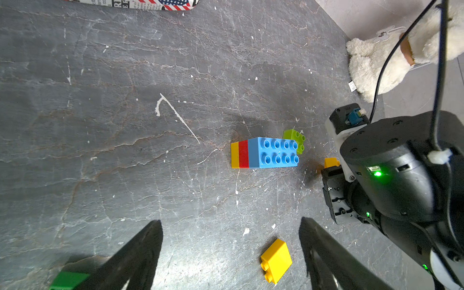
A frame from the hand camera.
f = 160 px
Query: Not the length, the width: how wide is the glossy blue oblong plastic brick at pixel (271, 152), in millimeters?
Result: 31
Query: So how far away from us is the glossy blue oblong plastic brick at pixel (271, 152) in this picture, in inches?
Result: 7.1
